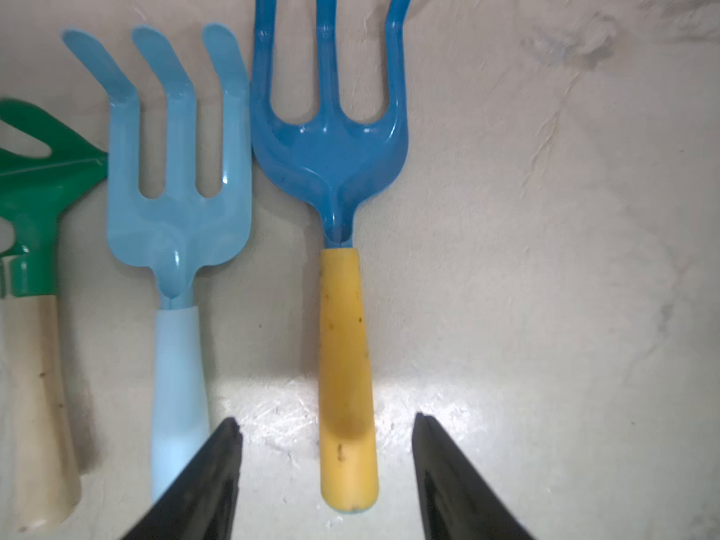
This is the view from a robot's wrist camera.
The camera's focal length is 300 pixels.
Query: Work out how far left or right the light blue hand rake @ (177, 233) is from the claw. Report lengths in meters. Count right as positive.
Result: -0.069
Query: After a 0.039 metres push forward along its pointing axis, is the end effector still shy of the light blue hand rake @ (177, 233)? Return a boolean.
Result: true
Query: by how far is the light blue hand rake @ (177, 233) above or below the gripper axis in the wrist cam image
Report lengths in meters. Positive means up.
Result: 0.038
